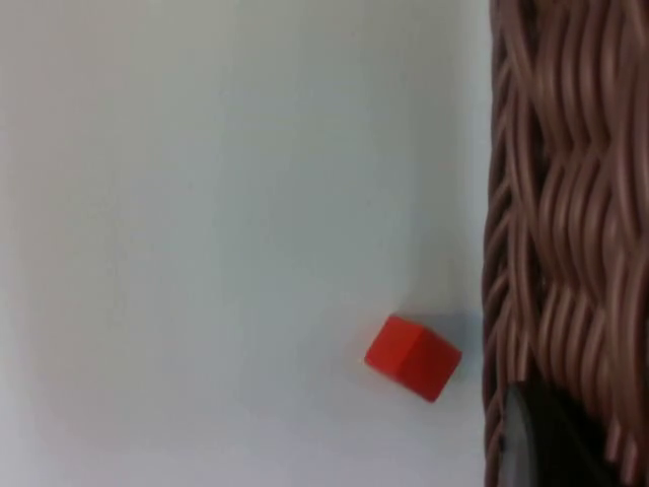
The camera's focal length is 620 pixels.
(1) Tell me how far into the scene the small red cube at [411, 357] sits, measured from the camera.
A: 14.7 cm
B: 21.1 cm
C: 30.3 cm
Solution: C
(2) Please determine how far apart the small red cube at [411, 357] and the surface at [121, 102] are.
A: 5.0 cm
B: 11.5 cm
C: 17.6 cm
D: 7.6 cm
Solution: C
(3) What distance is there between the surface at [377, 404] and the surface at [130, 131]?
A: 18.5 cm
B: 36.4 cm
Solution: A
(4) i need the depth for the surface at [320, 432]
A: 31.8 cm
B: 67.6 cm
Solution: A
